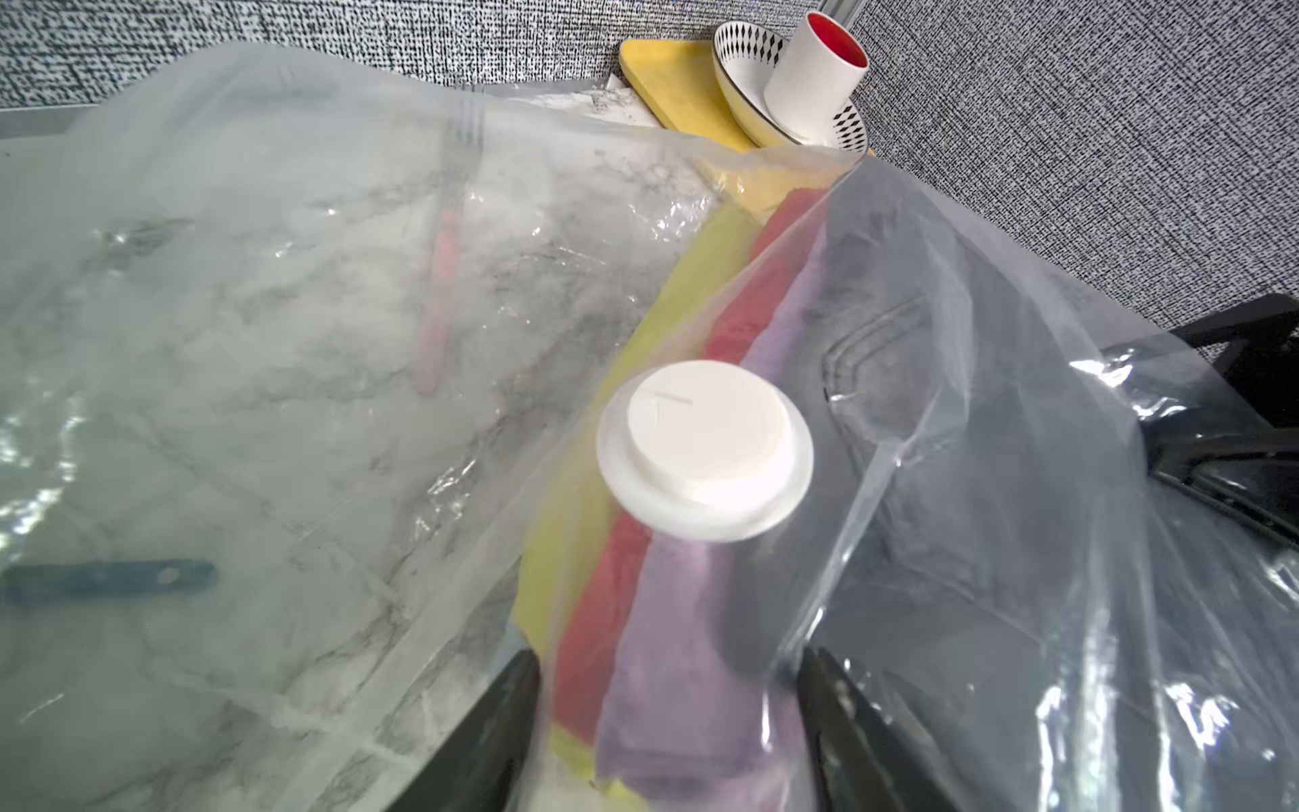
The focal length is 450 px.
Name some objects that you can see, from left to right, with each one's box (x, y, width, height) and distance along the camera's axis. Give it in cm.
1. red handled fork: [411, 93, 73, 303]; 31.6 cm
2. white plastic lid: [597, 361, 216, 181]; 8.5 cm
3. yellow tray: [620, 40, 137, 113]; 45.8 cm
4. patterned bowl: [712, 21, 155, 131]; 51.5 cm
5. white cup: [764, 12, 105, 128]; 46.4 cm

